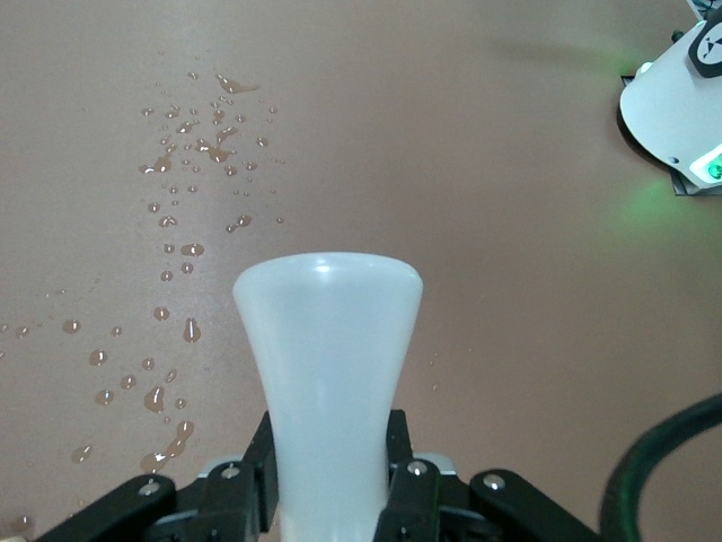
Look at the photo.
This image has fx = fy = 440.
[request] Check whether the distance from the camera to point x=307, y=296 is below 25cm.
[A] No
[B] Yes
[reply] B
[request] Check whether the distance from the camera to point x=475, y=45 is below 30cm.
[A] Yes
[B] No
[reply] B
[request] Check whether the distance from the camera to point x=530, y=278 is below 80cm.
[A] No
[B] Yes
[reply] B
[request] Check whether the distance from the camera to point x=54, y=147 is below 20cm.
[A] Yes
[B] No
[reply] B
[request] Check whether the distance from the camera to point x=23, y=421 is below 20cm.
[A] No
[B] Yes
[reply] A
